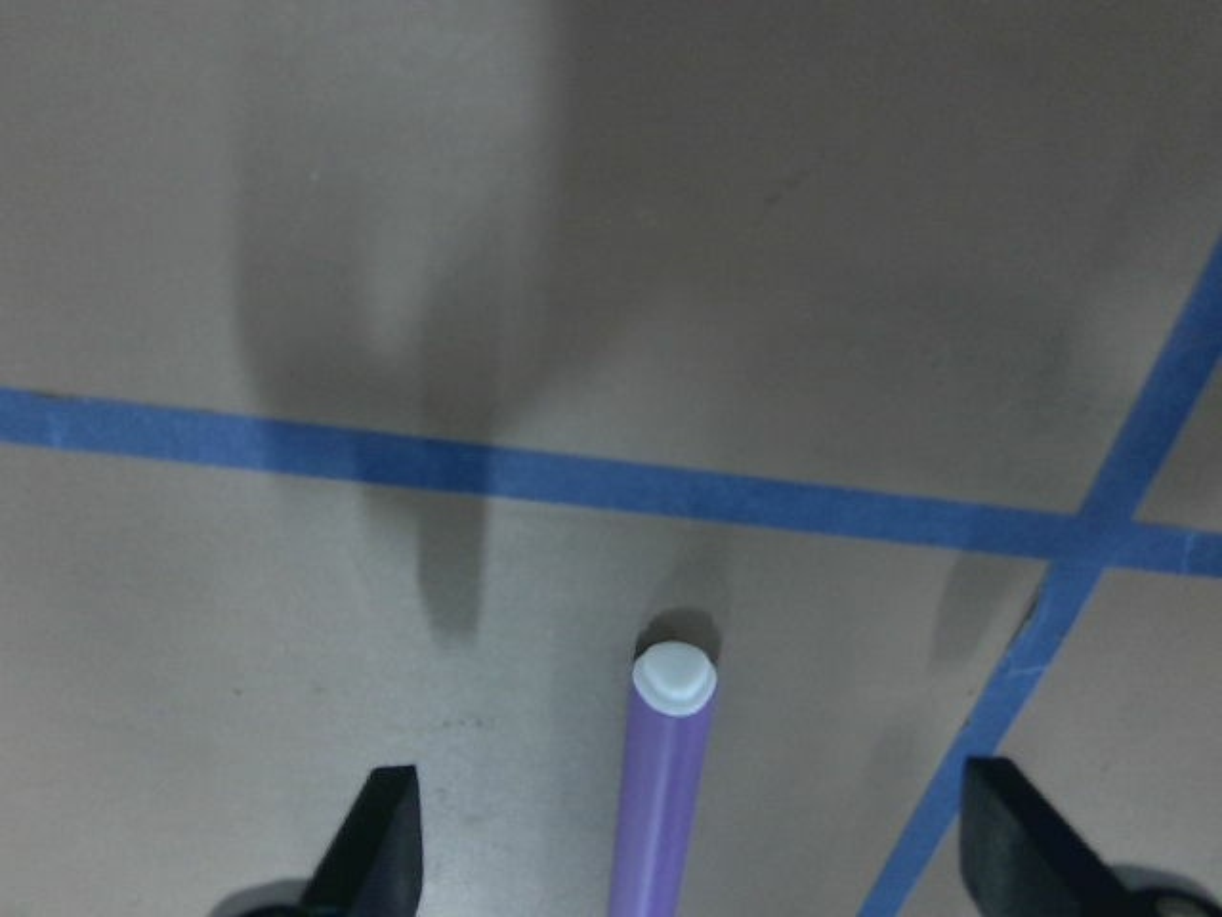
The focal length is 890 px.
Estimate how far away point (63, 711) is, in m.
0.183
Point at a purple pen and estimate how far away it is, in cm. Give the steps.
Pixel: (673, 677)
Edge pixels: (623, 777), (697, 784)
Size in the image = sqrt((697 - 623)^2 + (784 - 777)^2) = 74 px
True size ≈ 1.5 cm
Depth = focal length * true size / size in the image = 890 * 1.5 / 74 = 18.0 cm
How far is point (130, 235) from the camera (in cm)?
13.1
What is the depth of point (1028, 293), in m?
0.139
